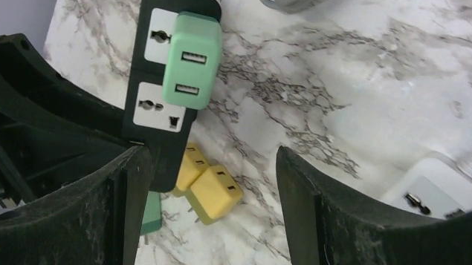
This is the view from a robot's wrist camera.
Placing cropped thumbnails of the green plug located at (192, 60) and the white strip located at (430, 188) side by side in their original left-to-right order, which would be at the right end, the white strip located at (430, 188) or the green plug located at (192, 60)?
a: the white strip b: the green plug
a: the white strip
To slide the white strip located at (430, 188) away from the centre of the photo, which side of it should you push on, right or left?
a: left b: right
a: left
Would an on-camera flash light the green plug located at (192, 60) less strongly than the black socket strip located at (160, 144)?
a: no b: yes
a: no
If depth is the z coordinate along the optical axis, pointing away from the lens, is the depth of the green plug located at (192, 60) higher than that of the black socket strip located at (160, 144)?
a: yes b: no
b: no
